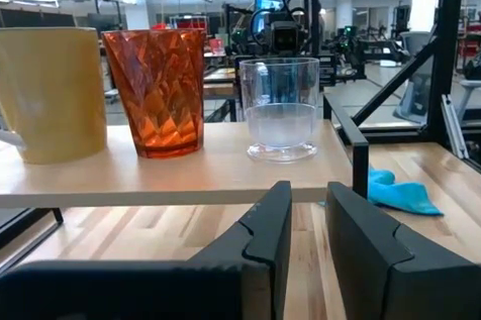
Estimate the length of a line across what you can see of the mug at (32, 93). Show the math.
Physical size: about 12.0 cm
Edges: (32, 27), (32, 164)
Size in the image = 164 - 27 = 137 px
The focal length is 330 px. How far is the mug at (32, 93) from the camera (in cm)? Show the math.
Distance = focal length * physical size / size in the image = 330 * 12.0 / 137 = 28.9 cm
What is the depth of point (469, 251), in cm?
38.7
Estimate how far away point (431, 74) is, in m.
0.730
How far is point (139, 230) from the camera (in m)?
0.450
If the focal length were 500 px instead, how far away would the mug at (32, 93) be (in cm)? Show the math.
Distance = focal length * physical size / size in the image = 500 * 12.0 / 137 = 43.8 cm
